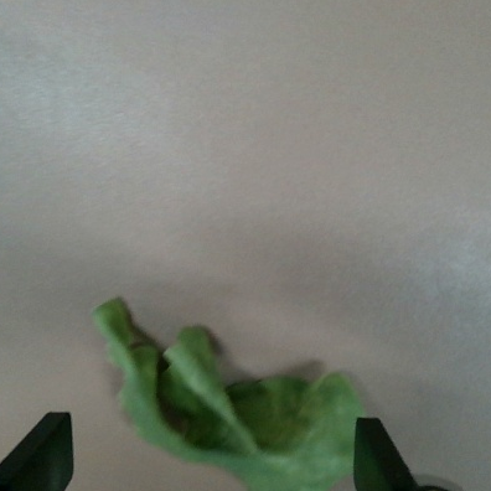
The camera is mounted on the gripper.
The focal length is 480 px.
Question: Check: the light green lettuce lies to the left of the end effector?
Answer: No.

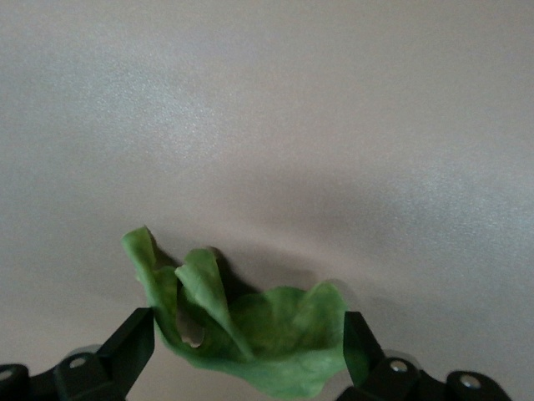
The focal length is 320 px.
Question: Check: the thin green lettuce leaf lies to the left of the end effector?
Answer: No.

